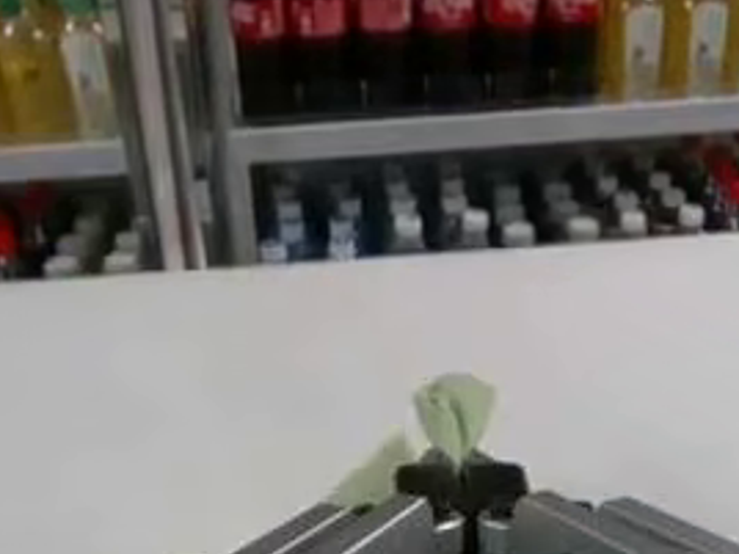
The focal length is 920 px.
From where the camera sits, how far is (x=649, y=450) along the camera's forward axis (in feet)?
1.182

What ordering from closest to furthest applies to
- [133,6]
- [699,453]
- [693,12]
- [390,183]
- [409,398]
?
1. [699,453]
2. [409,398]
3. [133,6]
4. [693,12]
5. [390,183]

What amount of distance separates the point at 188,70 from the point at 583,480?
0.703m

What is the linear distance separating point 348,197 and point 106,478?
89.6 cm

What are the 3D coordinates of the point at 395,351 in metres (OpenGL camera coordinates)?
(0.014, -0.036, -0.442)

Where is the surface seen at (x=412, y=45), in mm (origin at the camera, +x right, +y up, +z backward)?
(51, 263, -1041)

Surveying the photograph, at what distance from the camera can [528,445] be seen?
0.368 meters

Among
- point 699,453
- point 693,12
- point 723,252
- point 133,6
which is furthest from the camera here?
point 693,12

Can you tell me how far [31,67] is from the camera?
1.033 m

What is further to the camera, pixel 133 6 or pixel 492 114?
pixel 492 114

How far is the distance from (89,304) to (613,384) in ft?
0.923

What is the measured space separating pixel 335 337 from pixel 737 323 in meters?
0.202

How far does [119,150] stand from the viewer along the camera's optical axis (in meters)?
1.038

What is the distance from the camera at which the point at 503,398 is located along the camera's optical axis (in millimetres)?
400

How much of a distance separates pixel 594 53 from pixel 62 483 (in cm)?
85.4

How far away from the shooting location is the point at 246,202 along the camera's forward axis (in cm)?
110.5

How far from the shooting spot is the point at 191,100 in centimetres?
94.1

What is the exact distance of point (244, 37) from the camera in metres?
1.011

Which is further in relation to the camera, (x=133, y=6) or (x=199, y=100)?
(x=199, y=100)

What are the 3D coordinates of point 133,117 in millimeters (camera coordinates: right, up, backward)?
(-233, 159, -933)

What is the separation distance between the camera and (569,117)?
103.5 cm

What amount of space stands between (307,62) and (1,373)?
668 millimetres
